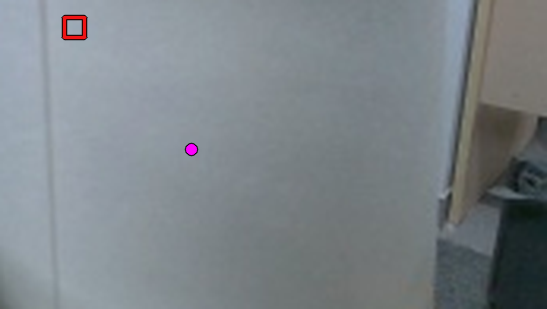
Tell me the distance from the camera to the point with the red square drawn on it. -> around 3.0 inches
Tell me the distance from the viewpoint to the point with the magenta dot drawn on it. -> around 3.1 inches
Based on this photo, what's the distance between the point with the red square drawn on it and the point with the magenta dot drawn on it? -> around 0.8 inches
